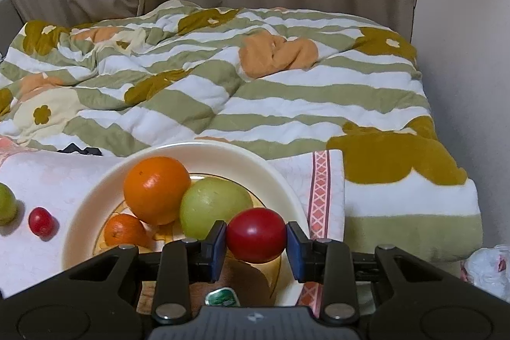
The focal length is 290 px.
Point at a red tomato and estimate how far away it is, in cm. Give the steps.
Pixel: (257, 231)
Endpoints: (256, 207), (256, 263)
Size in the image = 263 - 207 = 56 px
True size ≈ 2.7 cm
Depth = focal length · true size / size in the image = 290 · 2.7 / 56 = 14.0 cm
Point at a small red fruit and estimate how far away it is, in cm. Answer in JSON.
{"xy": [41, 222], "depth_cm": 23.1}
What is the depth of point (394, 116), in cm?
56.3
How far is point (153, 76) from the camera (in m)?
0.756
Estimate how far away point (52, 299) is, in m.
0.052
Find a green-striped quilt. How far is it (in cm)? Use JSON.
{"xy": [276, 83], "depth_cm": 70.6}
